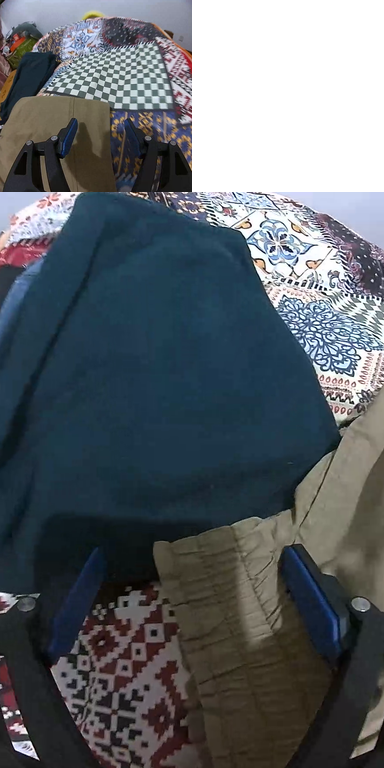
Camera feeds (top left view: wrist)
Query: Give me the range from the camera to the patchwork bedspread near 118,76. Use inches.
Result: 8.2in
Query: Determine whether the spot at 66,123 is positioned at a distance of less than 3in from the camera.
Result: no
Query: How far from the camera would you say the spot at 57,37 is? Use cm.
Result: 37.8cm
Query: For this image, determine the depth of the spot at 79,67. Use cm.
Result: 23.6cm
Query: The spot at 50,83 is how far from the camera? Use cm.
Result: 19.7cm
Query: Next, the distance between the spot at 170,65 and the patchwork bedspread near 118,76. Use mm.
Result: 138mm
